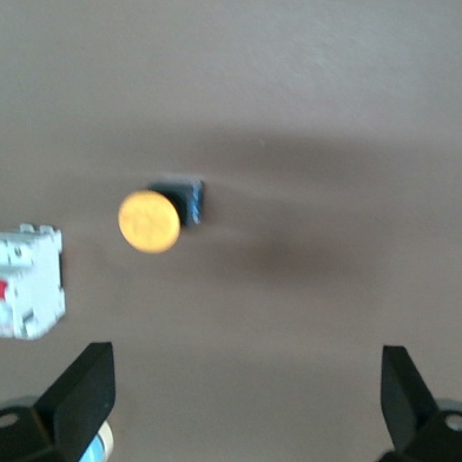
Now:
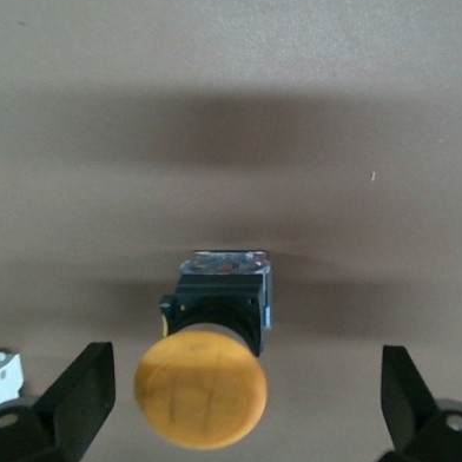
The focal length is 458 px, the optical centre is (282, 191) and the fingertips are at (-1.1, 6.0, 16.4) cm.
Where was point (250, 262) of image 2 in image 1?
[189, 184]
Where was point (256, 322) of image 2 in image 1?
[184, 204]
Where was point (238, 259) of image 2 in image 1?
[183, 183]
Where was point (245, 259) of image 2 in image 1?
[187, 184]
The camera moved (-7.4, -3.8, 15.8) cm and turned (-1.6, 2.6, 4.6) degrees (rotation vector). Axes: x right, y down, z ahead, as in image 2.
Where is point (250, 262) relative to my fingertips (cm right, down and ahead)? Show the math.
Same point in image 1: (189, 184)
Lens distortion: small
Corrected for the turn = (189, 184) rotated by (1.6, -2.6, -4.6) degrees = (166, 179)
Disparity in x = 166 - 250 = -84 px
Pixels from centre = 166 - 282 = -116 px
Depth = (focal length * move right - pixels from centre * move ahead) / disparity = (458 * (-7.4) - (-116) * 15.8) / (-84) = (-3389.2 - (-1832.8)) / (-84) = -1556.4 / (-84) = 18.5 cm
Right of the camera = (x - centre x) * depth / focal length = (250 - 282) * 18.5 / 458 = -1.3 cm
Down from the camera = (y - centre y) * depth / focal length = (262 - 191) * 18.5 / 458 = 2.9 cm
Offset = (right, down, depth) - fingertips = (-1.3, 2.9, 18.5) - (-1.1, 6.0, 16.4) = (-0.2, -3.1, 2.1) cm
Between the fingers? no
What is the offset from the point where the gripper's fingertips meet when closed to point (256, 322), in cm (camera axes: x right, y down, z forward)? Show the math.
Same point in image 1: (184, 204)
Lens distortion: small
Corrected for the turn = (184, 204) rotated by (1.6, -2.6, -4.6) degrees = (163, 200)
Disparity in y = 200 - 322 = -122 px
Pixels from centre = 200 - 191 = 9 px
Depth = (focal length * move down - pixels from centre * move ahead) / disparity = (458 * (-3.8) - 9 * 15.8) / (-122) = (-1740.4 - 142.2) / (-122) = -1882.6 / (-122) = 15.4 cm
Right of the camera = (x - centre x) * depth / focal length = (256 - 282) * 15.4 / 458 = -0.9 cm
Down from the camera = (y - centre y) * depth / focal length = (322 - 191) * 15.4 / 458 = 4.4 cm
Offset = (right, down, depth) - fingertips = (-0.9, 4.4, 15.4) - (-1.1, 6.0, 16.4) = (0.2, -1.6, -1.0) cm
Between the fingers? maybe
